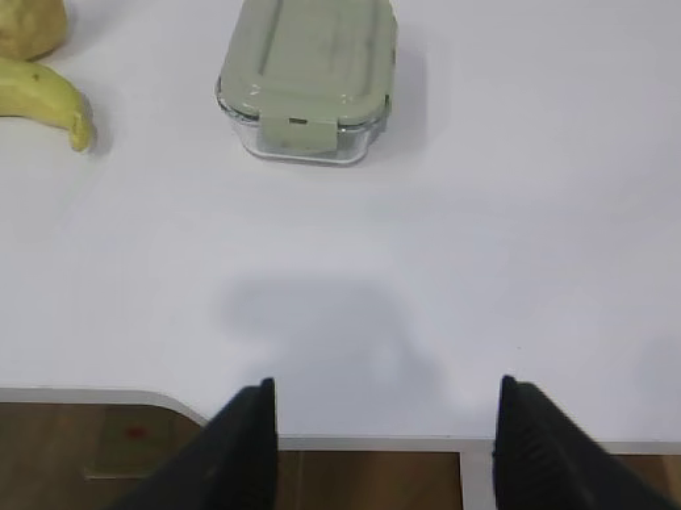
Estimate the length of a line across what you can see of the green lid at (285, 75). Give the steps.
Physical size ≈ 10.3 cm
Opposite edges: (221, 75), (392, 75)
Size in the image = 392 - 221 = 171 px
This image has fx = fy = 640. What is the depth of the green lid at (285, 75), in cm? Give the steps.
Distance from the camera = focal length · physical size / size in the image = 640 · 10.3 / 171 = 38.5 cm
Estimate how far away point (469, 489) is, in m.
1.224
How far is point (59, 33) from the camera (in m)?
0.469
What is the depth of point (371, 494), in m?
1.224
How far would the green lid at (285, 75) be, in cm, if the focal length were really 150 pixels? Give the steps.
Distance from the camera = focal length · physical size / size in the image = 150 · 10.3 / 171 = 9.0 cm
